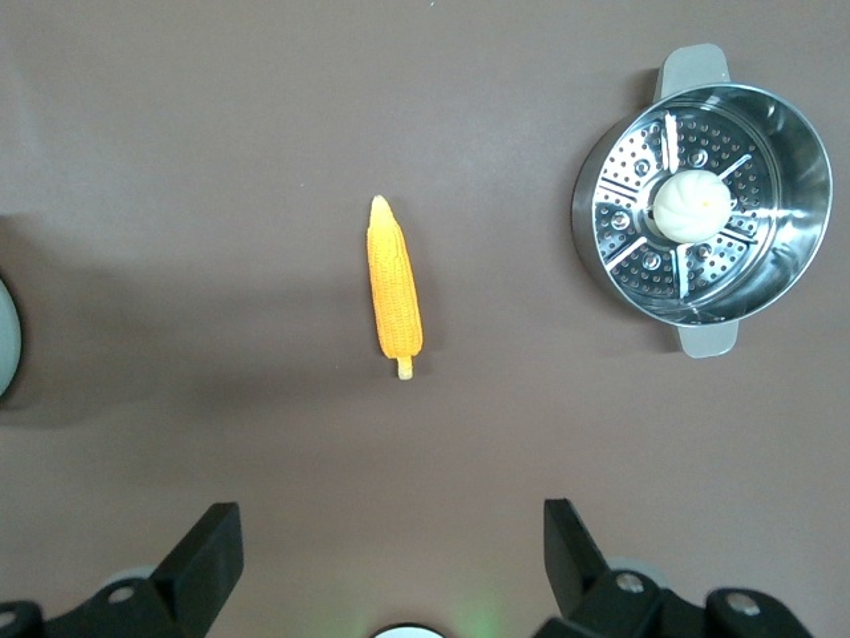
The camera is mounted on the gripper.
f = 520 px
> What is the projected distance from the fingertips to the corn along the approach direction, in cm? Format: JSON
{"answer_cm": 40.2}
> How far is the corn displaced vertically from the end effector's aim, in the end effector frame, in cm? Format: JSON Positive means down.
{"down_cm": -4.7}
